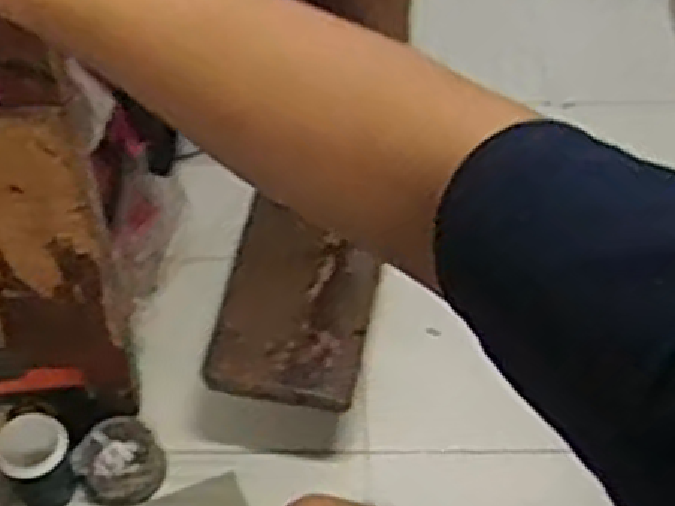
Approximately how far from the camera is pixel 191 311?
1287 mm

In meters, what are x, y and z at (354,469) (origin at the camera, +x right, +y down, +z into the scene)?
(0.020, 0.250, 1.222)

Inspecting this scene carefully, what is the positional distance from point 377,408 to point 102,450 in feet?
1.047

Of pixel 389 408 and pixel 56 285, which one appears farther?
pixel 389 408

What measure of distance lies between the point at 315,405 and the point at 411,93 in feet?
2.662

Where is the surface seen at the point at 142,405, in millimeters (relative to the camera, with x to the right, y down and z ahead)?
(-229, 178, 1235)

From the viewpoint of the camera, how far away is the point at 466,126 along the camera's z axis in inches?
15.69

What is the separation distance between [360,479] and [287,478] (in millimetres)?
85

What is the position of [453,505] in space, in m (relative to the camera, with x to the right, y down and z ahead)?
(0.132, 0.287, 1.204)

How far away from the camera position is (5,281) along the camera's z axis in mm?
1045

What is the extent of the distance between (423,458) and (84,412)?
0.396 meters

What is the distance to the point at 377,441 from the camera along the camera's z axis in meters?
1.214

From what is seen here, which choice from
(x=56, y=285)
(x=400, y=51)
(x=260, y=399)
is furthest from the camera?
(x=260, y=399)

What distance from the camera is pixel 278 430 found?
1234 millimetres

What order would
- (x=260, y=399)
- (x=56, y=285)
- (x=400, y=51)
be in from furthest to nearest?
1. (x=260, y=399)
2. (x=56, y=285)
3. (x=400, y=51)

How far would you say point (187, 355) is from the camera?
1.280 m

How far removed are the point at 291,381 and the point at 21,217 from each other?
1.187 feet

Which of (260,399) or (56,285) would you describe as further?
(260,399)

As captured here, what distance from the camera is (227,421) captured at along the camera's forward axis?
4.052ft

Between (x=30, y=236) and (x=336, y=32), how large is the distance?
0.660 m

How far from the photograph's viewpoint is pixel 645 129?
1.743 metres

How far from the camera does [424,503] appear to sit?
1211 millimetres
